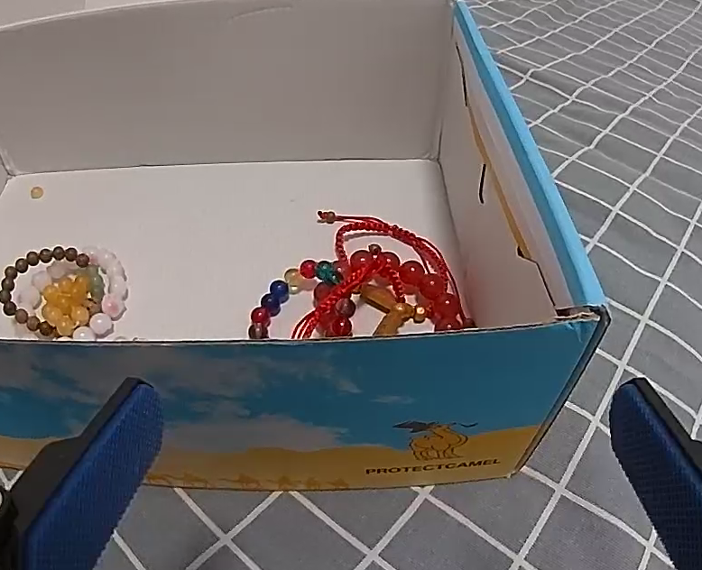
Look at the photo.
1. From where this photo was taken, how far away is the point at (462, 417), in centimetres? Reply in plain English.
The estimated depth of the point at (462, 417) from the camera is 17.9 cm.
2. From where this photo was taken, how far away is the point at (370, 423), in centimetres? Reply in plain English.
The estimated depth of the point at (370, 423) from the camera is 17.7 cm.
3. From where this photo was taken, how far away is the point at (440, 300), in centimetres? Reply in plain English.
The estimated depth of the point at (440, 300) from the camera is 28.0 cm.
4. From where this photo was taken, how far away is the point at (624, 421), in centimetres? Reply in plain English.
The estimated depth of the point at (624, 421) from the camera is 10.2 cm.
5. From where this photo was taken, how far away is the point at (681, 129), in centimetres? Reply in plain English.
The estimated depth of the point at (681, 129) from the camera is 42.1 cm.
